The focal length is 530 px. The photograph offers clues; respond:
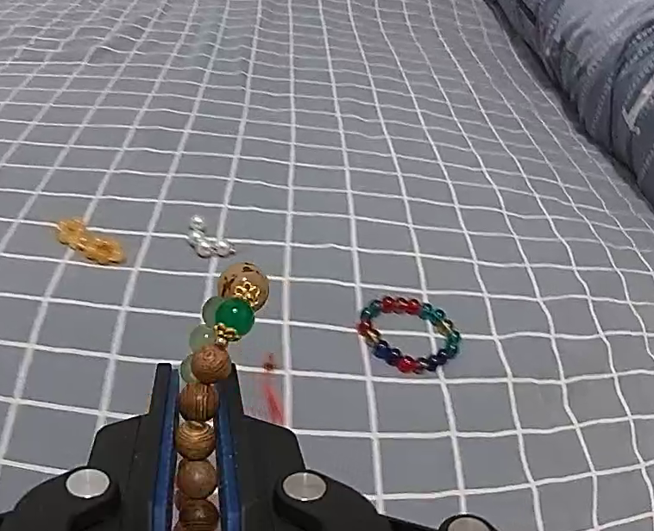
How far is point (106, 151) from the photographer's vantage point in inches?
16.66

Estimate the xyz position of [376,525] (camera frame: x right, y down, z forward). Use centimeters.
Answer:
(0.9, 3.6, 6.9)

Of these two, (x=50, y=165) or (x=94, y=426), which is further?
(x=50, y=165)

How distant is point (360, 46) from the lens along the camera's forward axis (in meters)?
0.712

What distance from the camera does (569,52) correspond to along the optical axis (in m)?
0.663

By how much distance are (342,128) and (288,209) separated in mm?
158

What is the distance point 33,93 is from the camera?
47.7 centimetres

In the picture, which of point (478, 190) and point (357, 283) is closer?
point (357, 283)

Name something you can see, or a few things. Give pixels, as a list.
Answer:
- multicolour bead bracelet (409, 334)

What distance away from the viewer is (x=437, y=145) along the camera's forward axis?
1.787ft

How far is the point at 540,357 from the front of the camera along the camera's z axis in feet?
1.154

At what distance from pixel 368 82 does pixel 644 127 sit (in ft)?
1.146

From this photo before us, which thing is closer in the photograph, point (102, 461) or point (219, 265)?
point (102, 461)

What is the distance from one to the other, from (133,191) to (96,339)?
14.8 cm

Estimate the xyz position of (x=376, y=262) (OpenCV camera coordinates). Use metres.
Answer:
(0.036, -0.002, 0.387)

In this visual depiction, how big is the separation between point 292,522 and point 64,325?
0.262m

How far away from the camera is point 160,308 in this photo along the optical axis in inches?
12.35

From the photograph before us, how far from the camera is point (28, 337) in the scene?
27.3 cm
